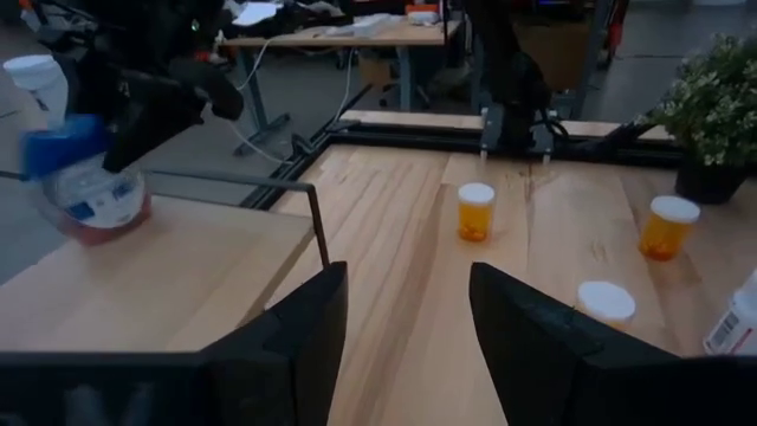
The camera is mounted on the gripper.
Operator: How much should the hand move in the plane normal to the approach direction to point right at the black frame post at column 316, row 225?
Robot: 6.4 centimeters left, then 6.0 centimeters down
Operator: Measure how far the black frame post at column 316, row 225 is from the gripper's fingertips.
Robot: 21.7 centimeters
